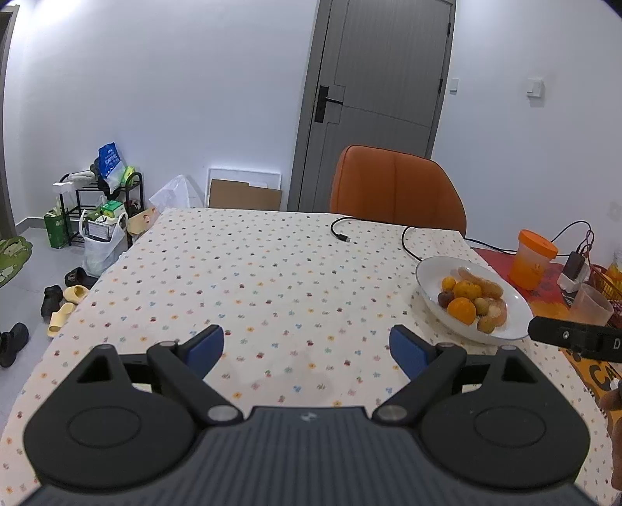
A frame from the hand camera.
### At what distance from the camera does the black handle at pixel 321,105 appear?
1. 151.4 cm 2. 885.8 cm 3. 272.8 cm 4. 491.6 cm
1. 151.4 cm

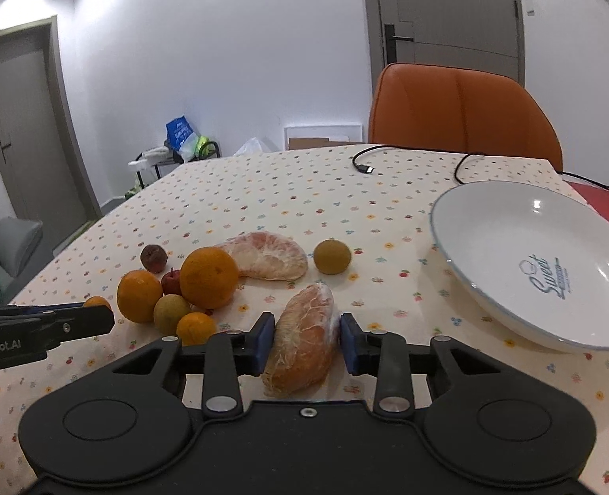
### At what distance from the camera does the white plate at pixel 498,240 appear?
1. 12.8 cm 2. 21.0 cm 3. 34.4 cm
2. 21.0 cm

